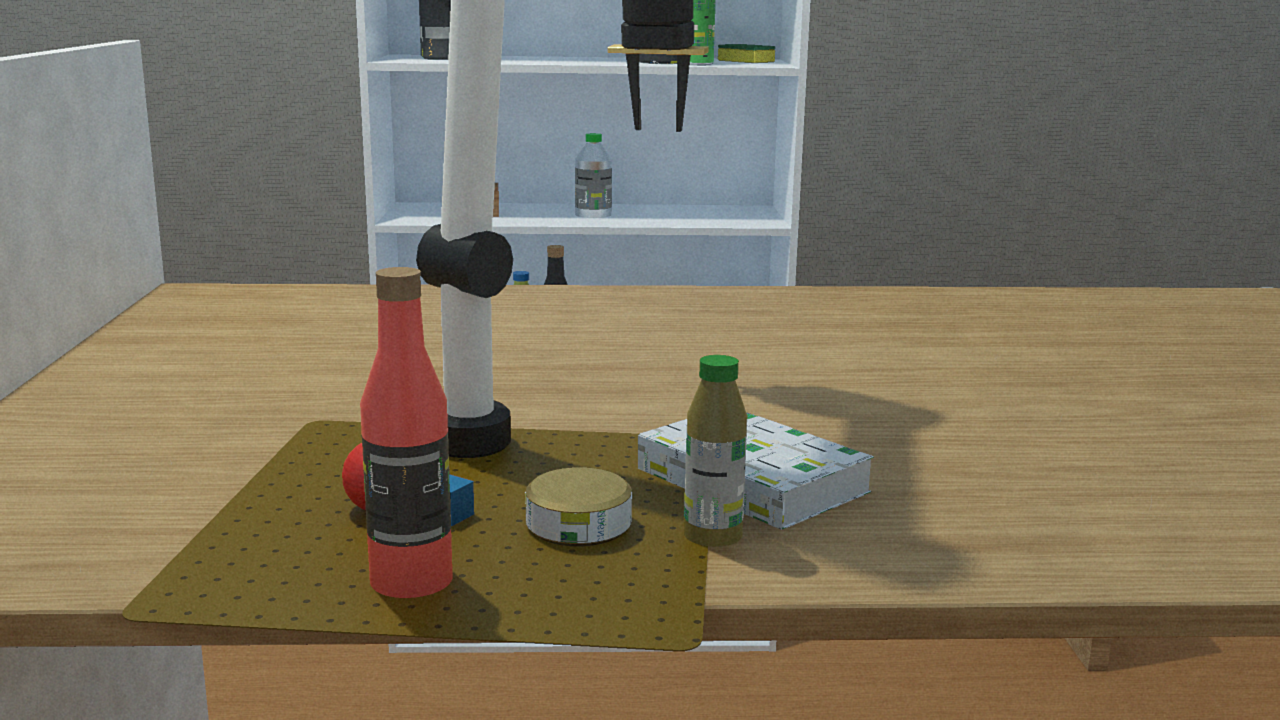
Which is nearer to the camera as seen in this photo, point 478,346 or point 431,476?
point 431,476

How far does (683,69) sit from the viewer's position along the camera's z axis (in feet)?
4.189

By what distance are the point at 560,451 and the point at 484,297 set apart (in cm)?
16.5

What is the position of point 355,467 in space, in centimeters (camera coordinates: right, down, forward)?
(-22.8, 8.6, 99.4)

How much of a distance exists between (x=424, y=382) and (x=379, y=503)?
0.303 ft

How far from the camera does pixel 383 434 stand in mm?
847

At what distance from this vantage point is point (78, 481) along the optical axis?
3.532 ft

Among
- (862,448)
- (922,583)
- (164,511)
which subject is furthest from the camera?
(862,448)

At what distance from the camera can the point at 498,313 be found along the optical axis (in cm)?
163.2

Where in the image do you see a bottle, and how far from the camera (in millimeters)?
[715, 456], 947 millimeters

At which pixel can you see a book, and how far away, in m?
(774, 469), 1.036 m

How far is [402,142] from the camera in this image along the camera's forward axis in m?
2.349

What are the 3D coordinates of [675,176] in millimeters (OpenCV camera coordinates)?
(68, -354, 2386)

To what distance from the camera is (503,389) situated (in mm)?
1333

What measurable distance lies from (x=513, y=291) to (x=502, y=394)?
451 millimetres

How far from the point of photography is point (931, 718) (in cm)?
222.2

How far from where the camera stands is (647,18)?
48.66 inches

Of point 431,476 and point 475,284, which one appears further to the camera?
point 475,284

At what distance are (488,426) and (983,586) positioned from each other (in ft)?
1.514
